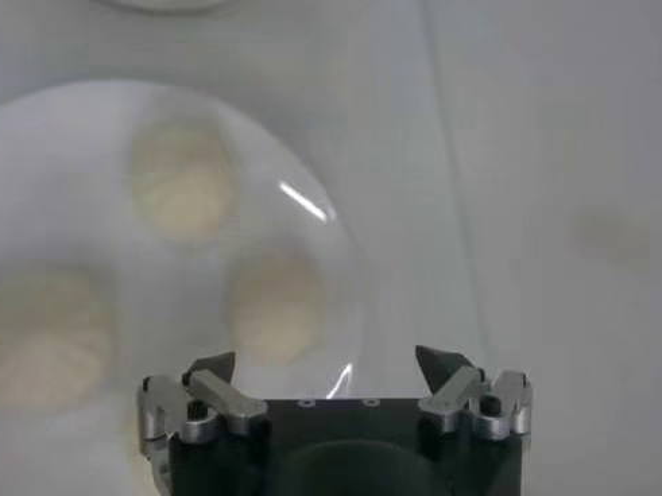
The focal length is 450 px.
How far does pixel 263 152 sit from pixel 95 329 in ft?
0.635

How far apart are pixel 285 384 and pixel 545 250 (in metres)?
0.291

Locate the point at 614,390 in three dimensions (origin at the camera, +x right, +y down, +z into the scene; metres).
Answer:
(0.262, 0.132, 0.419)

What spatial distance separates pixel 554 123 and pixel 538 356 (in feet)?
0.770

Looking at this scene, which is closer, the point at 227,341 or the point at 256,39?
the point at 227,341

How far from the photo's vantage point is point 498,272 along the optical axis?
1.634ft

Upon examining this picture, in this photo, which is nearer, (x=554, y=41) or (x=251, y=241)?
(x=251, y=241)

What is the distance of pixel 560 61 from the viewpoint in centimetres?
44.0

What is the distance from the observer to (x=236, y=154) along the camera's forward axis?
36.4 centimetres

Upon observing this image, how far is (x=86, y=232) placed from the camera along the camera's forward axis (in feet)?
0.956

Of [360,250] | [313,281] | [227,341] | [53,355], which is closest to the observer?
[53,355]

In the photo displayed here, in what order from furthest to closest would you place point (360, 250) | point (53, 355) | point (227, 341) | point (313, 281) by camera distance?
point (360, 250), point (313, 281), point (227, 341), point (53, 355)

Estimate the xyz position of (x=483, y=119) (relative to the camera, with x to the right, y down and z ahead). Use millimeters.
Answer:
(167, -142, 501)

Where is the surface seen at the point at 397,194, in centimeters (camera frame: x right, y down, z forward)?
(7.2, -5.8, 49.7)

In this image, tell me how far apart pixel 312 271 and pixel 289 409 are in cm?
24.0

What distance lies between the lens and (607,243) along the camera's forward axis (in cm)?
42.6

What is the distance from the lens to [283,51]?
1.445ft

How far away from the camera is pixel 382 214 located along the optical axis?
0.479 metres

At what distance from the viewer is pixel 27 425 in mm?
251

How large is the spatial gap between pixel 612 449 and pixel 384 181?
0.338 metres

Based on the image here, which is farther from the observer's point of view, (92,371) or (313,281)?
(313,281)

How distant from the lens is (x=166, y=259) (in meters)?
0.322

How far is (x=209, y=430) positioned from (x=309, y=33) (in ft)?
1.419
